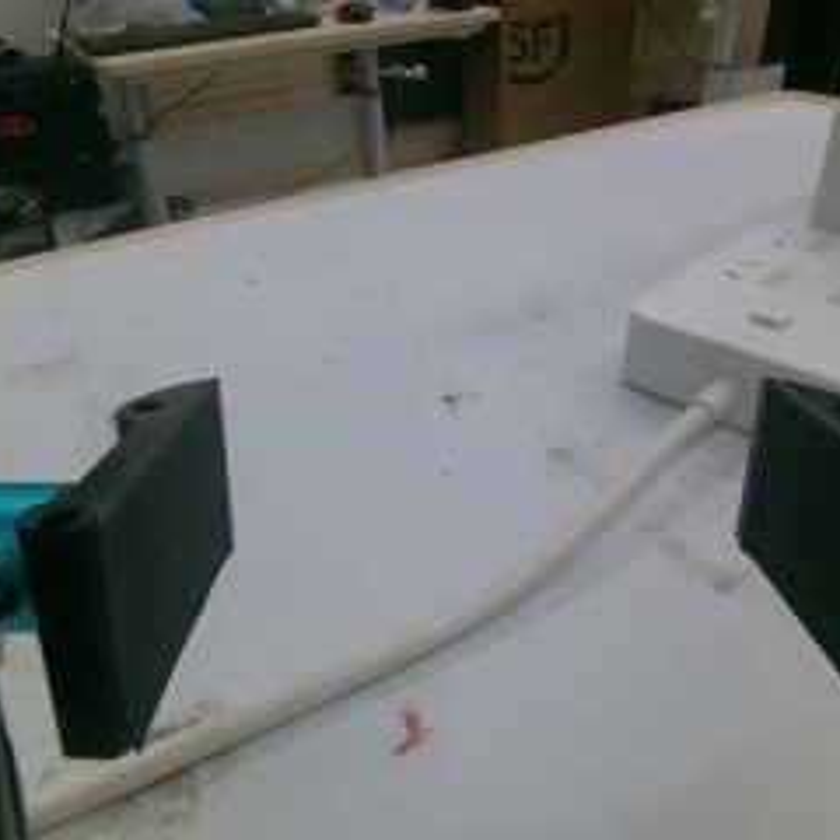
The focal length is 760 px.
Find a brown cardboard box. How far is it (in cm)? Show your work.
Location: (547, 61)
Opposite edges: (467, 77), (628, 77)
Apparent size = 628 − 467 = 161 px
True size ≈ 56.5 cm
Distance from the camera = focal length × true size / apparent size = 760 × 56.5 / 161 = 266.7 cm
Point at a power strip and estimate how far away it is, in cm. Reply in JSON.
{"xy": [831, 309], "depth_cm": 26.6}
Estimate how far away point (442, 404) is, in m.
0.283
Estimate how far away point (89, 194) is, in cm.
250.2
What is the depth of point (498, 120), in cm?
254.6
